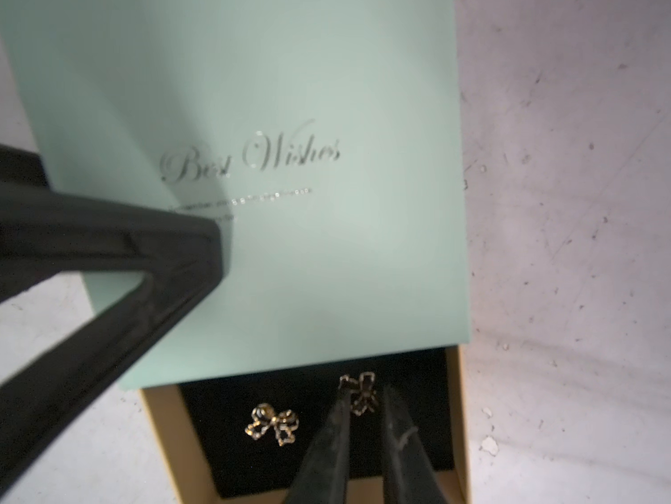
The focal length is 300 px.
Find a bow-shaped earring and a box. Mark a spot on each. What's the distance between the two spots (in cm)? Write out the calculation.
Bow-shaped earring: at (266, 419), depth ≈ 11.3 cm
Box: at (186, 460), depth ≈ 10.4 cm
Offset across the image ≈ 2.7 cm
Depth offset = 11.3 - 10.4 = 0.9 cm
Distance = √(offset across the image² + depth offset²) = √(2.7² + 0.9²) = 2.8 cm
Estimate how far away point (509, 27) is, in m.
0.094
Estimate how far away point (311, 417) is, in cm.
11.4
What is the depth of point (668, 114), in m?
0.100
